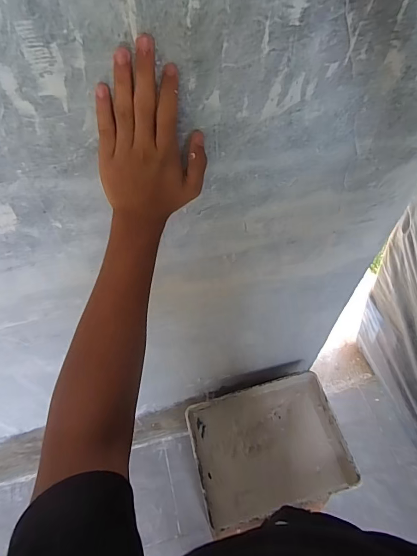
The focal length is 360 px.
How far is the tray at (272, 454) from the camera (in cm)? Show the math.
Opposite edges: (198, 474), (341, 431)
Real size ~ 36.8 cm
Size in pixels = sqrt((341 - 198)**2 + (474 - 431)**2) = 149 px
Depth = focal length * real size / size in pixels = 360 * 36.8 / 149 = 88.9 cm
